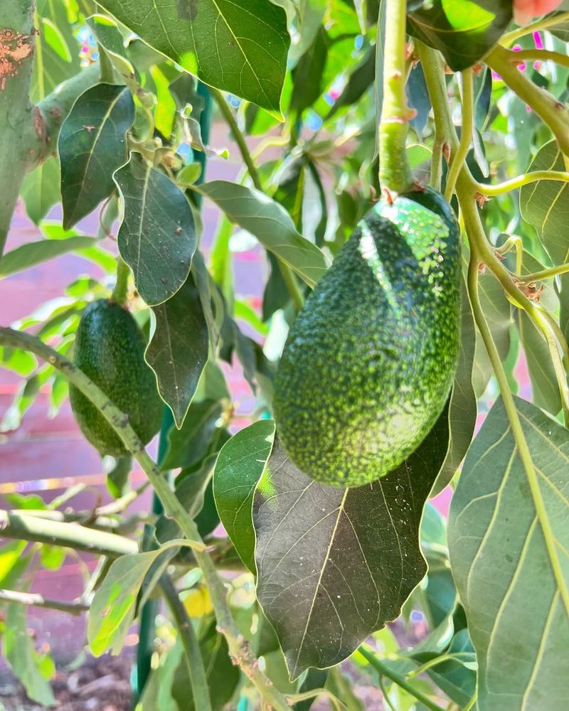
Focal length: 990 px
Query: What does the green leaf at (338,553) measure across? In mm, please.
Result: 67 mm.
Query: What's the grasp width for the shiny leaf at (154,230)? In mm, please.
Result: 32 mm.
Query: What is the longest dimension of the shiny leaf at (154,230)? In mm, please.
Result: 63 mm.
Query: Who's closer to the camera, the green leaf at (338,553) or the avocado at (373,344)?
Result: The avocado.
